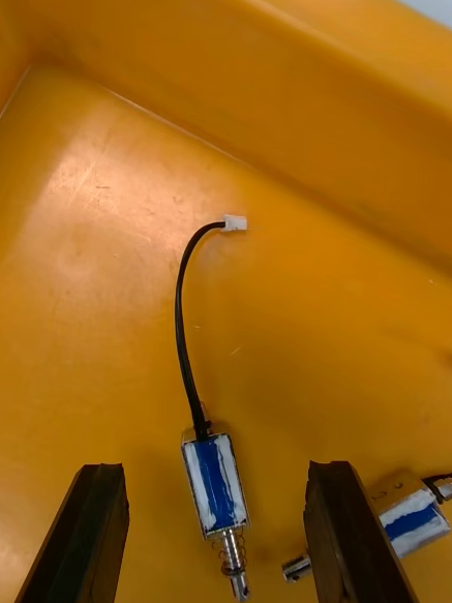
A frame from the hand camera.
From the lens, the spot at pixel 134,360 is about 13.7 cm away.
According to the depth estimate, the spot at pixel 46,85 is 13.7 cm from the camera.
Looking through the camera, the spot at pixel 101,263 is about 13.7 cm away.
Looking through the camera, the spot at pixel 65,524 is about 8.4 cm away.
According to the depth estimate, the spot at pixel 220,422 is 13.8 cm from the camera.
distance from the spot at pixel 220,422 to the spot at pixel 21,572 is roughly 8.2 cm
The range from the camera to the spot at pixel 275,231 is 14.0 cm.
